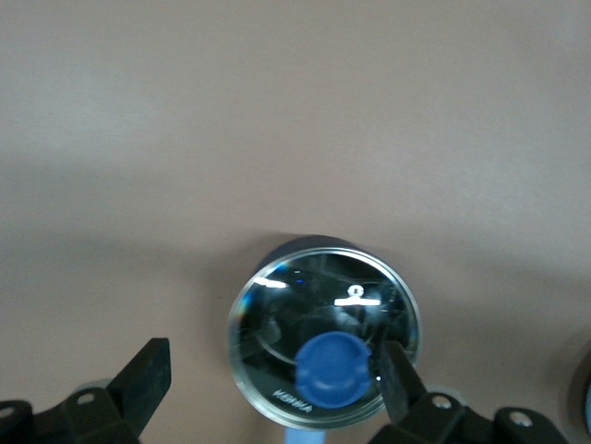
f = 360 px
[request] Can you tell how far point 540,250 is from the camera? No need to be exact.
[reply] The camera is 405 millimeters from point 540,250.
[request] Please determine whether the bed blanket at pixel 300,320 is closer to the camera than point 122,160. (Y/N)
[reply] I can't tell, because I don't see any bed blanket.
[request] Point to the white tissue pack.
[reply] I'd need a view that shows the white tissue pack, and this one doesn't.
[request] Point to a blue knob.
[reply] 331,371
